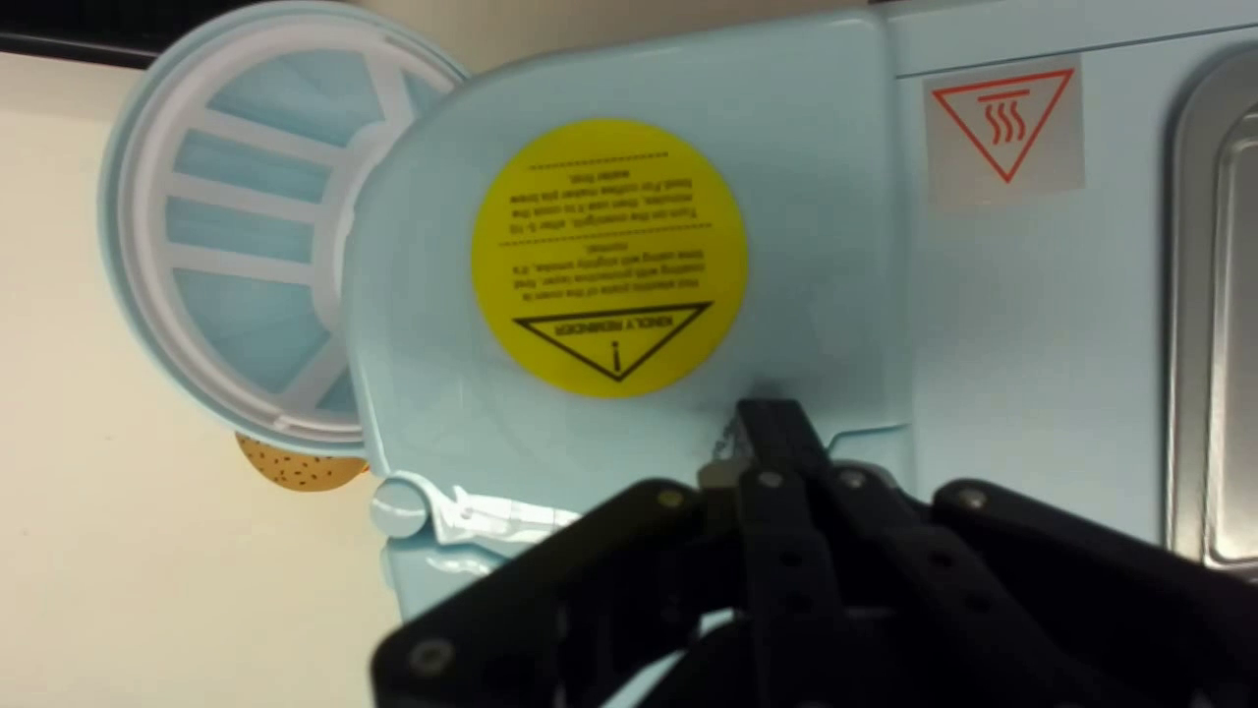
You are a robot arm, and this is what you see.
Input: To pick up the round yellow sticker near x=609, y=258, how wide is it across? Tell me briefly.
Output: Close to 6.4 cm.
Input: Straight-line distance, the rounded cover near x=806, y=245 to the heat-warning label near x=1004, y=133? Answer in a sentence.
Output: That's roughly 5.2 cm.
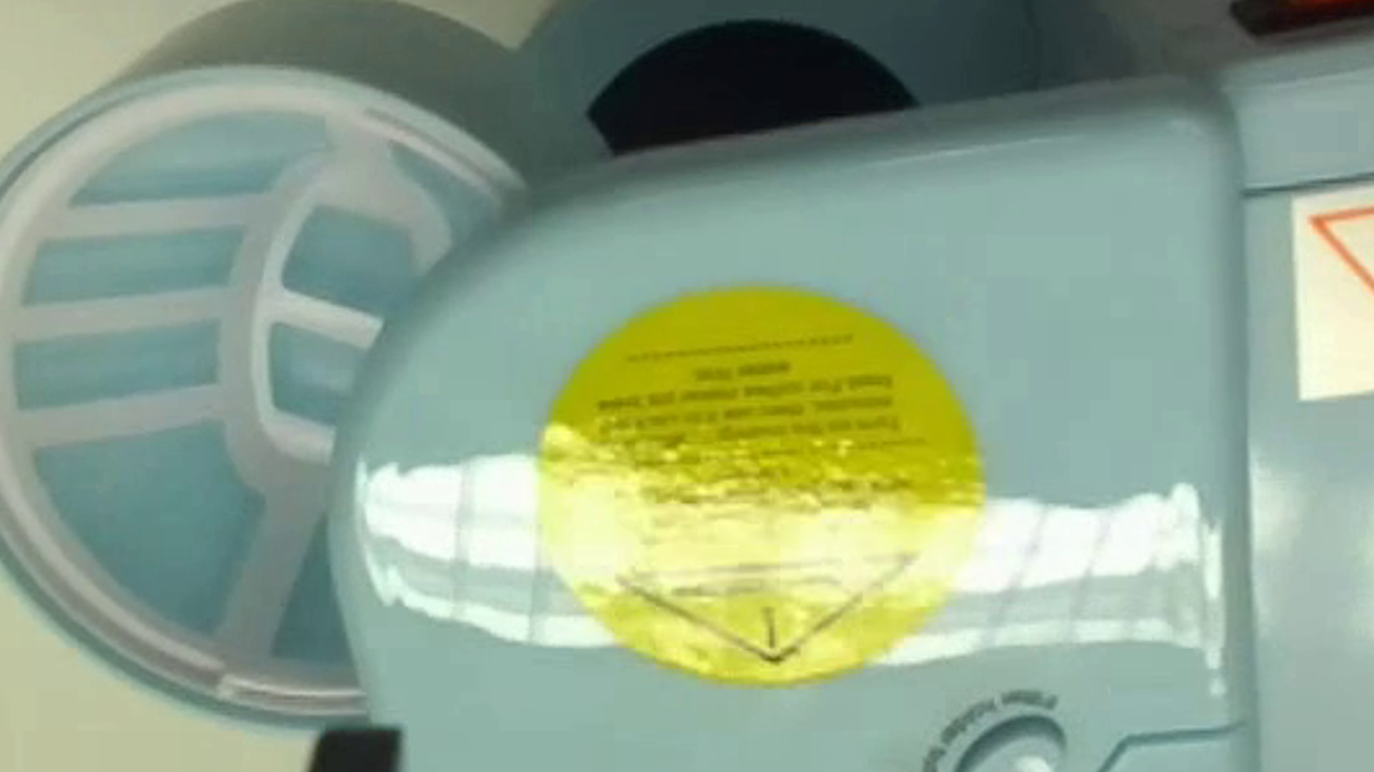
Input: To pick up the yellow label near x=765, y=481, how wide is it across? Tell me briefly.
Output: Close to 6.5 cm.
Input: Straight-line distance, the pale-blue oven near x=1359, y=700 to the round button near x=1011, y=770? Answer in a sentence.
Output: That's roughly 5.4 cm.
